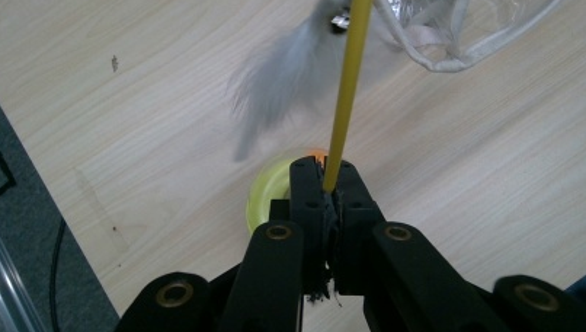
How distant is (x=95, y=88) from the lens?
0.293 meters

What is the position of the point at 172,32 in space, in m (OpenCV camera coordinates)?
(-0.113, -0.125, 0.296)

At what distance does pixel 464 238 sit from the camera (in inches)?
10.36

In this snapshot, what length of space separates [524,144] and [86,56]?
1.327 feet

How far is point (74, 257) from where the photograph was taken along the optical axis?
0.924m

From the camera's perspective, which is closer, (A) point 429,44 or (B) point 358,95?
(A) point 429,44

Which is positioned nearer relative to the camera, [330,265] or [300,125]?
[330,265]

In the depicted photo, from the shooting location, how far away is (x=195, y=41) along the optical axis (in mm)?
293

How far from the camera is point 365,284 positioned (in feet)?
0.266

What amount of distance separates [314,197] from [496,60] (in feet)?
0.901

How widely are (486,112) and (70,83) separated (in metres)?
0.380

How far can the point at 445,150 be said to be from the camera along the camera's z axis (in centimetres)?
27.2

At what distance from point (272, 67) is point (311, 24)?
55 mm

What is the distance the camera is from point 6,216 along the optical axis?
37.17 inches

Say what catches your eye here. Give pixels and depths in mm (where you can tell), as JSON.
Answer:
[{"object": "grey feather", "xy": [282, 80], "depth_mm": 285}, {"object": "thin yellow wire", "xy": [345, 88]}]

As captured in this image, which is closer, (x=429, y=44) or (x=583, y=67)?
(x=429, y=44)

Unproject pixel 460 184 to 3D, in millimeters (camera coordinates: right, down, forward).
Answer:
(143, 16, 268)

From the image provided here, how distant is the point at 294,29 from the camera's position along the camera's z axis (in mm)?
290
